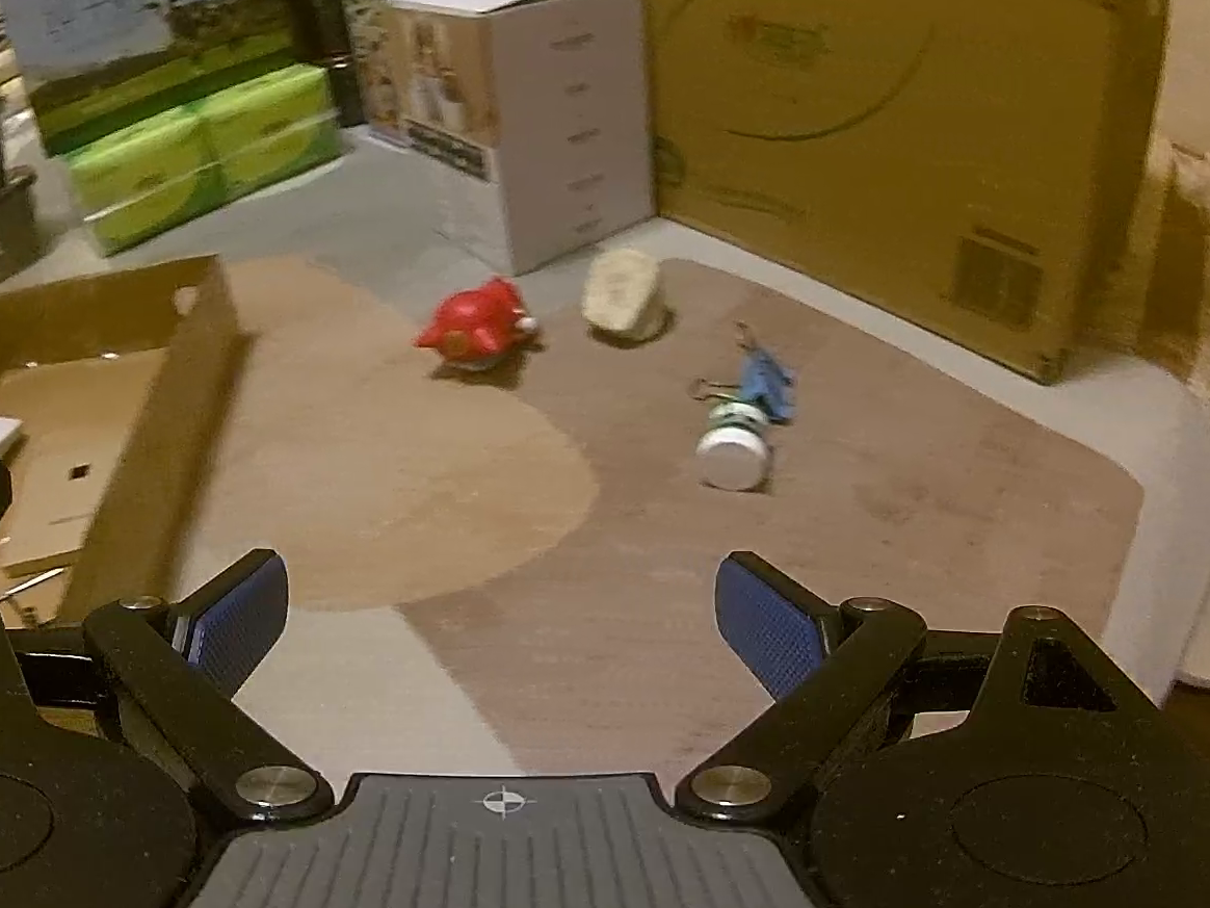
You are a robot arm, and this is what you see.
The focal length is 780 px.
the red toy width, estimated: 2 in
